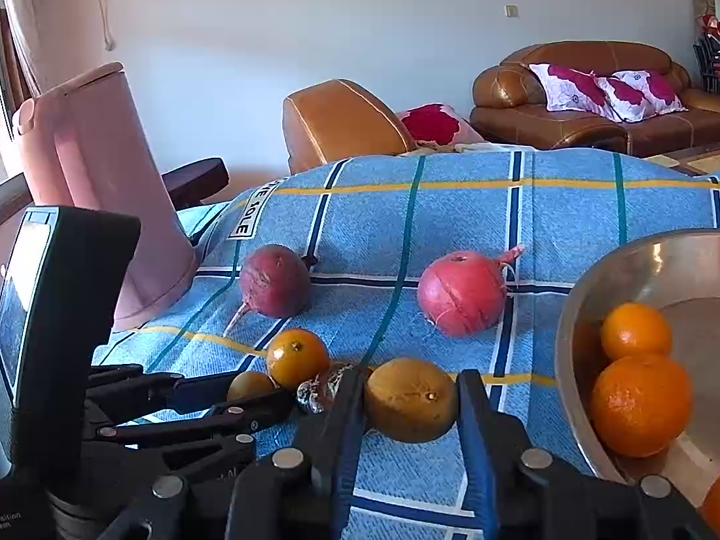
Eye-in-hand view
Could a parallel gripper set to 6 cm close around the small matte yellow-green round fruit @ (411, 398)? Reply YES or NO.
YES.

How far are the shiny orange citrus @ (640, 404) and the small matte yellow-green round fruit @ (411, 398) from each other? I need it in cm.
~9.6 cm.

